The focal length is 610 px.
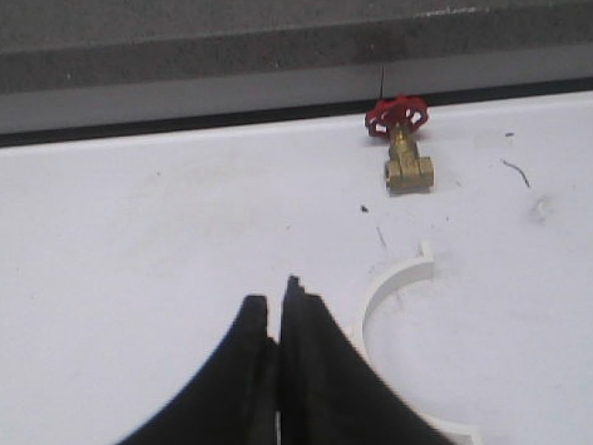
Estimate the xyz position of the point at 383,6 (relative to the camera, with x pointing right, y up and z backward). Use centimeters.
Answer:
(6.8, 16.9, -47.9)

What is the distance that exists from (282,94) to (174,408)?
464 mm

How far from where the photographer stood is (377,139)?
516 millimetres

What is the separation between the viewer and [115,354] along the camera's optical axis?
397 mm

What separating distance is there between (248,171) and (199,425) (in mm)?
431

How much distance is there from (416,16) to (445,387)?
275 mm

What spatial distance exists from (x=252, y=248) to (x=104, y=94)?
0.624ft

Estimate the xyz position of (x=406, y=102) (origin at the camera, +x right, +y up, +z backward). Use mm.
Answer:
(86, 93, -476)

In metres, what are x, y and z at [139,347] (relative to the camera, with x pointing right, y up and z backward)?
(-0.101, -0.081, -0.399)

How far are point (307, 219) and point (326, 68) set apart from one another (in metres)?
0.134

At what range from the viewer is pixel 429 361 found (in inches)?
15.11

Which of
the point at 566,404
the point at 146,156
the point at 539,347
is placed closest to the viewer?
the point at 566,404

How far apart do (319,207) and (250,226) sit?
55 millimetres

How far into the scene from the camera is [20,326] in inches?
16.30

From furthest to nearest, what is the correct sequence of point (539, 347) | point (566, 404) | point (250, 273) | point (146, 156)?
point (146, 156), point (250, 273), point (539, 347), point (566, 404)

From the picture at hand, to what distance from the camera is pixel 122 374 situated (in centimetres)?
38.8

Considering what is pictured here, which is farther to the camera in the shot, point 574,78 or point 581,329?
point 574,78

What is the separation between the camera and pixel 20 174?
1.671 ft

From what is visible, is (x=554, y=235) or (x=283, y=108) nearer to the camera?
(x=554, y=235)

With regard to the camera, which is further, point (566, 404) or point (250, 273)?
point (250, 273)

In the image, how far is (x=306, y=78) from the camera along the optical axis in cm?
51.2

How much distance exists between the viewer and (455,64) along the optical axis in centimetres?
51.1

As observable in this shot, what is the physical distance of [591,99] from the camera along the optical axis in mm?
533
